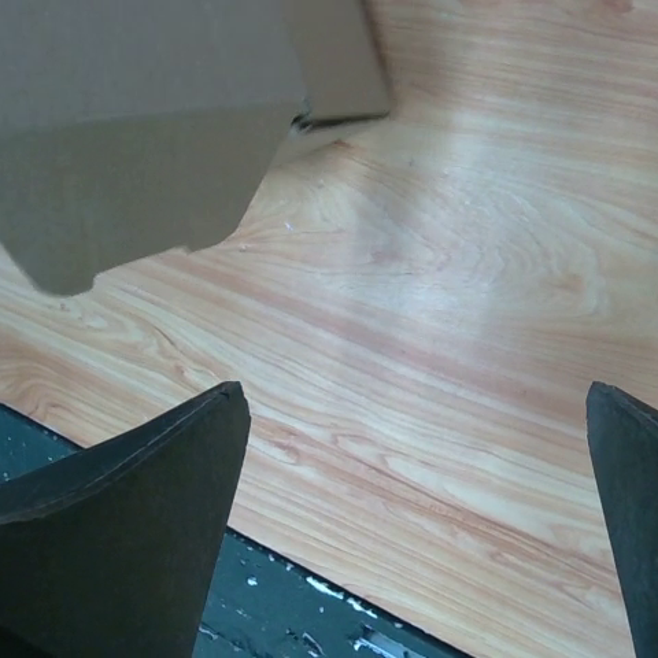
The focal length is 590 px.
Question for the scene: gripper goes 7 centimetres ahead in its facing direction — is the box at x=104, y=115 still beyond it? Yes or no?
No
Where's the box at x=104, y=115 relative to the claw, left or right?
Left
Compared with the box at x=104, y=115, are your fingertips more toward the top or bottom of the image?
Bottom
